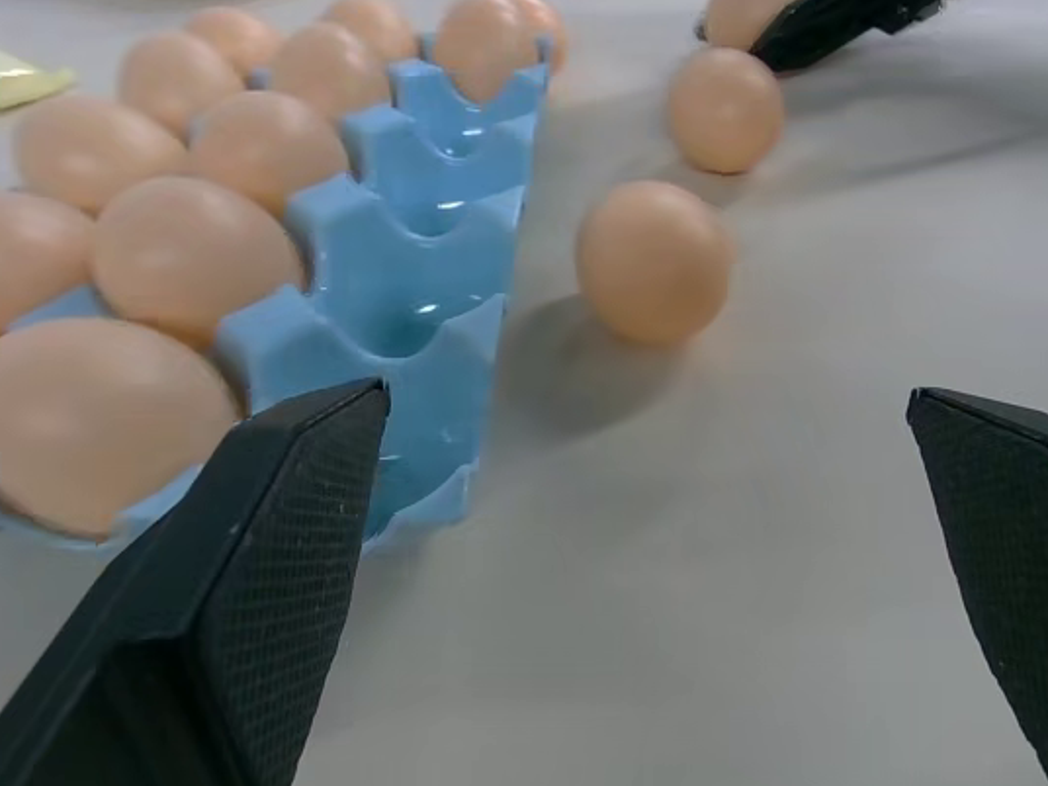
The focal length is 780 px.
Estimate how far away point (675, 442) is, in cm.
18.7
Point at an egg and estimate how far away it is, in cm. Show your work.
Position in the image: (655, 251)
Edge pixels: (598, 206), (711, 319)
Span in pixels = sqrt((711 - 598)**2 + (319 - 206)**2) = 160 px
Physical span ~ 4.3 cm
Distance from the camera = focal length * physical span / span in pixels = 780 * 4.3 / 160 = 21.0 cm
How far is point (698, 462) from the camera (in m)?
0.182
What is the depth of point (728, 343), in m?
0.214
